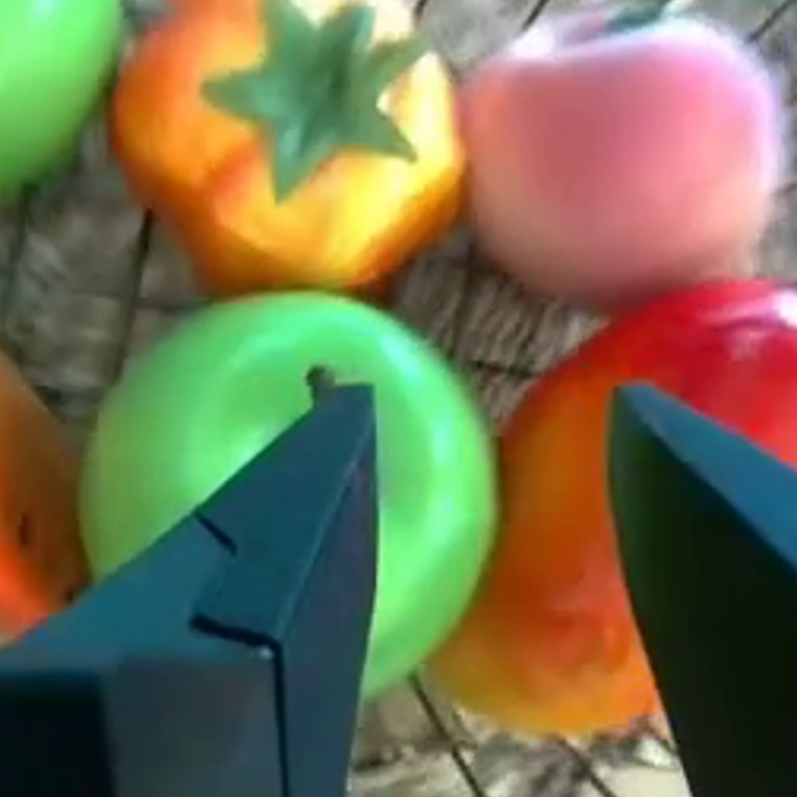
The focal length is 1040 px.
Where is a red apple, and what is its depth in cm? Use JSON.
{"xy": [627, 102], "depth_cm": 20.8}
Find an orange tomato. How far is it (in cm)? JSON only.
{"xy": [232, 77], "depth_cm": 19.9}
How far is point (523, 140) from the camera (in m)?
0.209
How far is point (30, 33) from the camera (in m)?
0.193
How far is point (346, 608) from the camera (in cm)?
8.3
